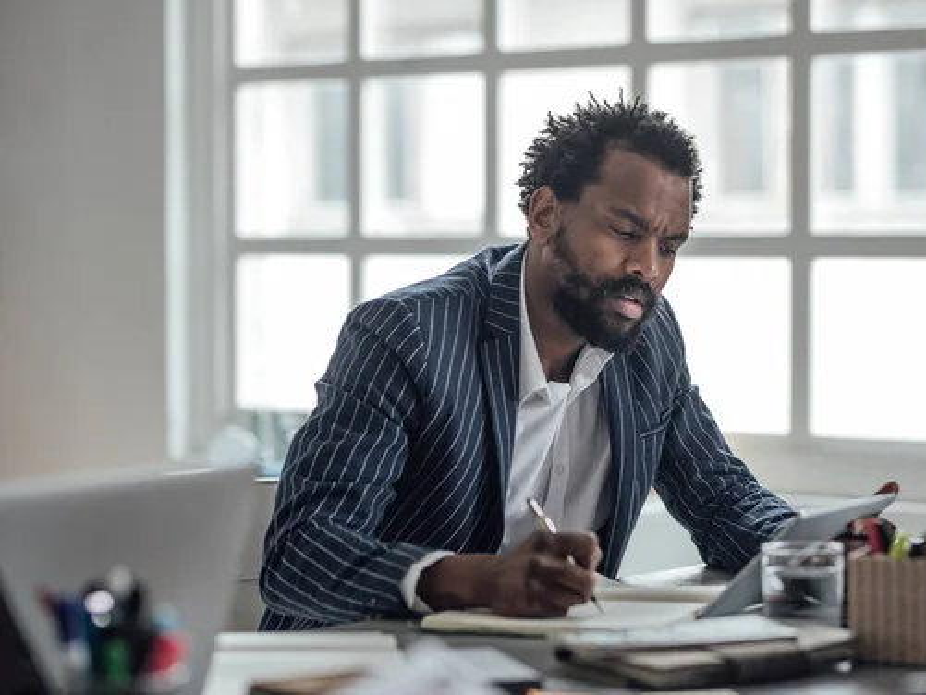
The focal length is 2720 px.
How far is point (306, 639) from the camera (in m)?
2.63
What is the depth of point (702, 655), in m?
2.49
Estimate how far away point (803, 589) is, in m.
2.72
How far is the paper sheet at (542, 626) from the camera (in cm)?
273.1
